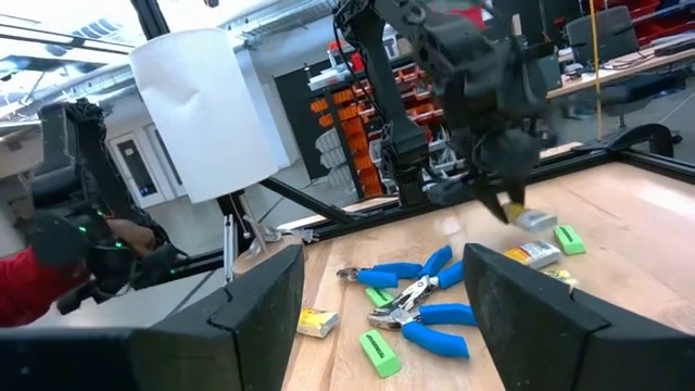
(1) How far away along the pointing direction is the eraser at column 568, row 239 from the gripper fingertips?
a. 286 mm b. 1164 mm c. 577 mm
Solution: a.
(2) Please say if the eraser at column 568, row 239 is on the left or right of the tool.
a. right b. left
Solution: a.
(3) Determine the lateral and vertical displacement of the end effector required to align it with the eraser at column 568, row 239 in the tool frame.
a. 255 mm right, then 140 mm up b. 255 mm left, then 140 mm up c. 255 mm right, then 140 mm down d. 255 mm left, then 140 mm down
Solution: c.
